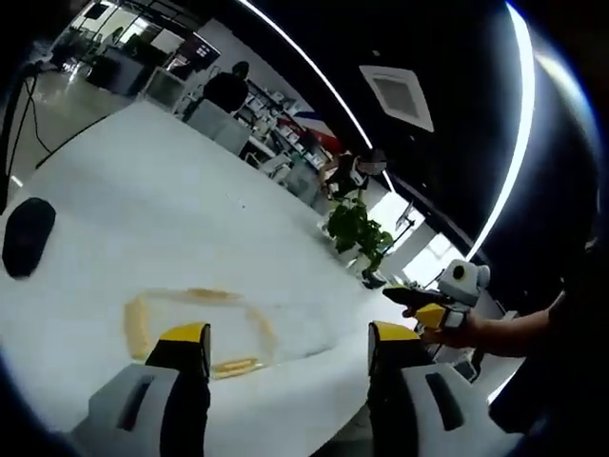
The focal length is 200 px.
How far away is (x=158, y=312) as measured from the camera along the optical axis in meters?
0.171

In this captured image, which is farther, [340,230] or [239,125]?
[239,125]

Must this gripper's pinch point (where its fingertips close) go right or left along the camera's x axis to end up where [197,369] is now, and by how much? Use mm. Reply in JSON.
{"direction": "left", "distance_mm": 38}

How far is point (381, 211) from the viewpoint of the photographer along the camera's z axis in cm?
587.1

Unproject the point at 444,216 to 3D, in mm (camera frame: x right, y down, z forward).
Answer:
(3783, -359, 4115)

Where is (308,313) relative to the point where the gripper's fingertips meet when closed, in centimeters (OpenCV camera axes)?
(2.8, 12.9, 28.5)

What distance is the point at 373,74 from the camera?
1956 millimetres

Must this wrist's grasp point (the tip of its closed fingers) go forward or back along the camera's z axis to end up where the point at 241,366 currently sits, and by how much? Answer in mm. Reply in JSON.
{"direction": "forward", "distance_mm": 46}

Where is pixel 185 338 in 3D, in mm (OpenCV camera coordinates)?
(-55, 53, 78)

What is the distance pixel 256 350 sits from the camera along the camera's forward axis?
236 mm

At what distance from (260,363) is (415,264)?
5.854 metres

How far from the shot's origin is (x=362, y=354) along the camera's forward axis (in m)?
0.418

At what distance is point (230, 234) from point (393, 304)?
4.123 feet

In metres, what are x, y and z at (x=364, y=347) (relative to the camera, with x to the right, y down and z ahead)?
(0.186, 0.318, 0.462)

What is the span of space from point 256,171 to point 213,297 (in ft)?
3.374

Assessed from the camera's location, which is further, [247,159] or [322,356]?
[247,159]

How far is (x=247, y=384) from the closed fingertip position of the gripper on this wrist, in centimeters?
15.3

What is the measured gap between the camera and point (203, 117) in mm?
1123

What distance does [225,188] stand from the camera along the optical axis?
596mm

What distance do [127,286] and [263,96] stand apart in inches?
224.97

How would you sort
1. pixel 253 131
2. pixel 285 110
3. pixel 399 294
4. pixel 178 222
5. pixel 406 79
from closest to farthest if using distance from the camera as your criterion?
pixel 399 294 → pixel 178 222 → pixel 406 79 → pixel 253 131 → pixel 285 110

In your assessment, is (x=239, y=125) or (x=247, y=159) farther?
(x=247, y=159)

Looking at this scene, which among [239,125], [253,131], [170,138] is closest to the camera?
[170,138]

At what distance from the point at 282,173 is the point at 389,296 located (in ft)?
10.351

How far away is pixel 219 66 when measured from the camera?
350.2 centimetres

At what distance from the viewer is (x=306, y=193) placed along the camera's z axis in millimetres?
1924

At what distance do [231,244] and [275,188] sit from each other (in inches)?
32.41
